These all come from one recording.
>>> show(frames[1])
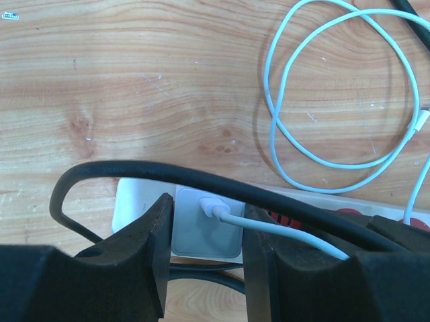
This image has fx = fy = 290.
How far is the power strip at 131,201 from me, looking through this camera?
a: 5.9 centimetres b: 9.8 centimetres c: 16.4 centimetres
c
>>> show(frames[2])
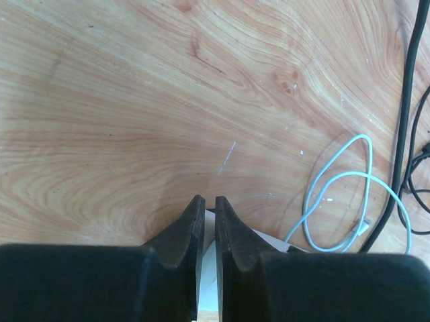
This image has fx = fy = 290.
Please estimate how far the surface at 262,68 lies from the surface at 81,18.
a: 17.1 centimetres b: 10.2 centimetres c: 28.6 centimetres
b
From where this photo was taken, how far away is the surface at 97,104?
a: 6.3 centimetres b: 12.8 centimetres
b
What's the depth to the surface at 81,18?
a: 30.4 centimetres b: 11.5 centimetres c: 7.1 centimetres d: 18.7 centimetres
b
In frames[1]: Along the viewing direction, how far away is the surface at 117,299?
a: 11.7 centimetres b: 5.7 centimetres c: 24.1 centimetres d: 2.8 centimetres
b
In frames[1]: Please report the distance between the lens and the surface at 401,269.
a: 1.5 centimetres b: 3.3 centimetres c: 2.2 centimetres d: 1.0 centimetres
b
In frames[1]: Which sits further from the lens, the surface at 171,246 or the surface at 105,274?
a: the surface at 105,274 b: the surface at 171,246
b
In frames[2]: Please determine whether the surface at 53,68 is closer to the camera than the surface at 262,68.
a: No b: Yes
b
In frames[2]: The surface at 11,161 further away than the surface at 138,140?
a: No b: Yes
a
